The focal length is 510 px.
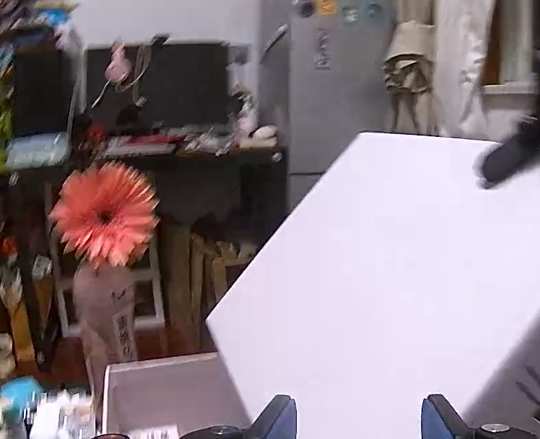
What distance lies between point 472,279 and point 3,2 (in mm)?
2221

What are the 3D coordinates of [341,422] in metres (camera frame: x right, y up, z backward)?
(0.033, -0.097, -0.230)

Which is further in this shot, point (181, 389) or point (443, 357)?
point (181, 389)

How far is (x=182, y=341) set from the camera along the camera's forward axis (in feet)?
6.37

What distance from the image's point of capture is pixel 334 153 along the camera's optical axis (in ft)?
5.87

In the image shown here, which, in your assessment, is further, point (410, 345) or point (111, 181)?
point (111, 181)

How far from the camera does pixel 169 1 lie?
2.06 m

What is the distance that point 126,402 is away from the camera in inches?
16.20

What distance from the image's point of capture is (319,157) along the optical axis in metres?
1.78

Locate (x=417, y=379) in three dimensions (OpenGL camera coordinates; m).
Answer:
(0.064, -0.070, -0.209)

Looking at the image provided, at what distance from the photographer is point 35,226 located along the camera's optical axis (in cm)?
188.7

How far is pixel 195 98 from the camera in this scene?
210.9 centimetres

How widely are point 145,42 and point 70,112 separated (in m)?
0.43

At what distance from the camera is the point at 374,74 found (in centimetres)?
176.1

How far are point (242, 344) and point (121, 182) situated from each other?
0.21m

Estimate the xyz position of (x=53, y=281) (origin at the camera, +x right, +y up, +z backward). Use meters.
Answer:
(-0.879, -0.219, -1.918)

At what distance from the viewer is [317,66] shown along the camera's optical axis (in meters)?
1.72

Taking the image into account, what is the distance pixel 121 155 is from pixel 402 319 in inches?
60.50

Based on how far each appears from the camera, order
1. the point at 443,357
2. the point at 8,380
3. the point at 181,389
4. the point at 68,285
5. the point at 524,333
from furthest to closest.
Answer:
the point at 68,285 → the point at 8,380 → the point at 181,389 → the point at 443,357 → the point at 524,333

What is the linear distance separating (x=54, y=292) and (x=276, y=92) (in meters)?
1.17

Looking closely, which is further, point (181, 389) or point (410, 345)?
point (181, 389)

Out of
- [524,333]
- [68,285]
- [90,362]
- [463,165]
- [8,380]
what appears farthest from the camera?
[68,285]
